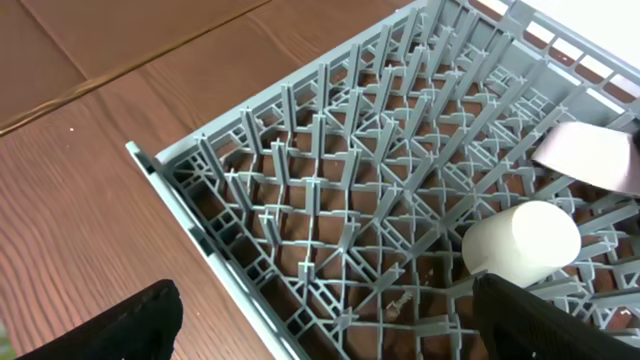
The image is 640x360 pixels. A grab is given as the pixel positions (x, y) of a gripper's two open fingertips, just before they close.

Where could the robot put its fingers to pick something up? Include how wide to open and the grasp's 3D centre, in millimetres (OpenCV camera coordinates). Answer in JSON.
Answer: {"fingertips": [[305, 137], [333, 136]], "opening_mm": 35, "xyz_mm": [-4, -55, 407]}

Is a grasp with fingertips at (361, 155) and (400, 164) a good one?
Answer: No

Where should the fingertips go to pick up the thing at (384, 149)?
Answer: [[370, 137], [398, 149]]

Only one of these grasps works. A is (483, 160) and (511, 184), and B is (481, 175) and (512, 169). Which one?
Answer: A

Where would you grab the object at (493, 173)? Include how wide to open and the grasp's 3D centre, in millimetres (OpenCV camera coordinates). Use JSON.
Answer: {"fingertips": [[486, 161], [510, 181]], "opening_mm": 36, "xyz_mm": [218, -12, 401]}

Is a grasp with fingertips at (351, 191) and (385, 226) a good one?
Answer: No

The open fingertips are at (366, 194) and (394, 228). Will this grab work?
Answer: Yes

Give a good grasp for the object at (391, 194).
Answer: [[368, 189], [403, 223]]

